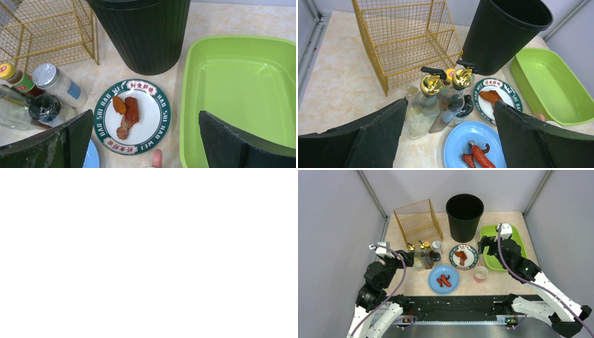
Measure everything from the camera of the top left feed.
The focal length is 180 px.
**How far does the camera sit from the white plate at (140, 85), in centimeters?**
48.8 centimeters or so.

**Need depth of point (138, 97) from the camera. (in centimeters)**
It's about 48.3 centimeters away.

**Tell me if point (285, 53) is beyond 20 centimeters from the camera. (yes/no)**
Yes.

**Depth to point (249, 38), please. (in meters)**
0.438 meters.

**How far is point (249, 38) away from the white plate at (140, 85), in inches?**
About 11.9 inches apart.

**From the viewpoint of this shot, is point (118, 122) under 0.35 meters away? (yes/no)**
No.

